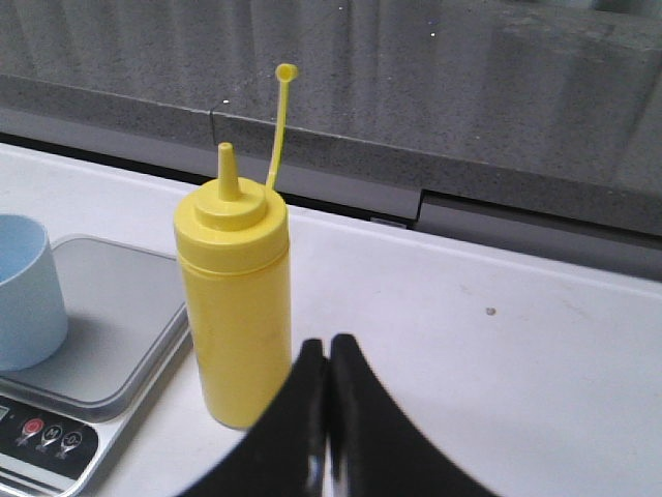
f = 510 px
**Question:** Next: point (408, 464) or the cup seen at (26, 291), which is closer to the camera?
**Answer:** point (408, 464)

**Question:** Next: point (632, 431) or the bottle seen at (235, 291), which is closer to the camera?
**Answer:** the bottle seen at (235, 291)

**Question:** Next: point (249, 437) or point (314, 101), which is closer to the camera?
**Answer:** point (249, 437)

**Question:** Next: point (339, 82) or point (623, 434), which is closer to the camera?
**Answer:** point (623, 434)

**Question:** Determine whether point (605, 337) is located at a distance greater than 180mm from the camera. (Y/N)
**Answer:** Y

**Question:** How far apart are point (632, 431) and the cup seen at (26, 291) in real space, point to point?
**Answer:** 408mm

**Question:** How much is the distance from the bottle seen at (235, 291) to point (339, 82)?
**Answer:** 393mm

